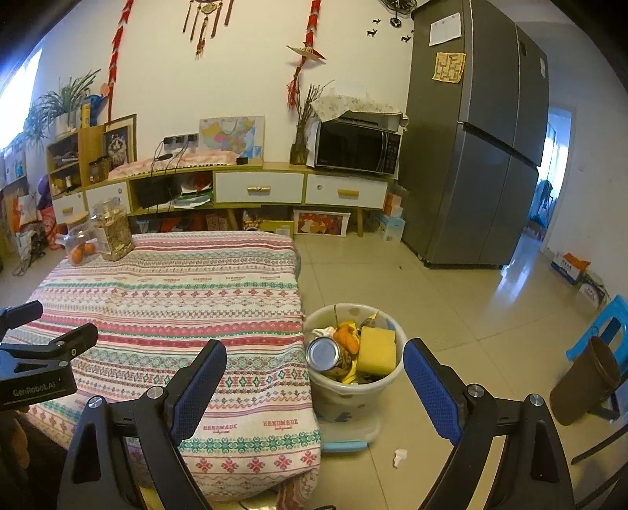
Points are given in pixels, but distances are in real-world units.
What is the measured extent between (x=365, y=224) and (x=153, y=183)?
138.3 cm

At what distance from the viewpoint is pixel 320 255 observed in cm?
122.4

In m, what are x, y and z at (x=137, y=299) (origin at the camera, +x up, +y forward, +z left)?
(-0.045, 0.374, 0.343)

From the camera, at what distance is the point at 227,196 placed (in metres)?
1.169

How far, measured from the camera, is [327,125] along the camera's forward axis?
3.320ft

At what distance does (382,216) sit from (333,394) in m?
1.325

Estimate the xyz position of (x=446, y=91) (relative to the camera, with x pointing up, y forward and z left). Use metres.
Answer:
(0.976, 0.850, -0.691)

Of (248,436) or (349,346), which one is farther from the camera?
(349,346)

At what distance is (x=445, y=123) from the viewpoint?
930mm

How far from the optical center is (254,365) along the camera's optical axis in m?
0.304

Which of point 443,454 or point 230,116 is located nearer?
point 443,454

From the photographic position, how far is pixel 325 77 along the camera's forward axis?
1083 millimetres

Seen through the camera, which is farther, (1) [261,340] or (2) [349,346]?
(2) [349,346]

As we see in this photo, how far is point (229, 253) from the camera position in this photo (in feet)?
1.779

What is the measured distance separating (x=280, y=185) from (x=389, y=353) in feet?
3.494

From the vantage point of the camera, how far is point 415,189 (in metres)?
1.275

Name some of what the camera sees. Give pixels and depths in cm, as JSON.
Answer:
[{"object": "bin", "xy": [354, 392], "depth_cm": 30.7}, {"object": "yellow sponge", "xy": [376, 351], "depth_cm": 36.5}, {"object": "can", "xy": [324, 354], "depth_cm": 32.8}]

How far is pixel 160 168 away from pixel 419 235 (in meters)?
1.515
